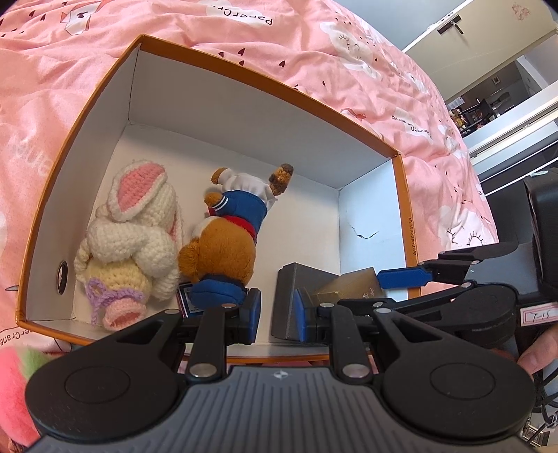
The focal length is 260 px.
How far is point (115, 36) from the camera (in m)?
0.22
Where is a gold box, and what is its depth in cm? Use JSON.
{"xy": [352, 284], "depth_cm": 22.7}
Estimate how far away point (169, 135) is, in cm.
25.5
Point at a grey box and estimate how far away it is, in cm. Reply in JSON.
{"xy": [296, 279], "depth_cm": 24.9}
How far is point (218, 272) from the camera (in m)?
0.19
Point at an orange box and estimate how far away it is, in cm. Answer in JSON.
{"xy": [221, 62], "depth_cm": 17.6}
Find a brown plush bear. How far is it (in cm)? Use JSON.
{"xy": [227, 240], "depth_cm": 19.4}
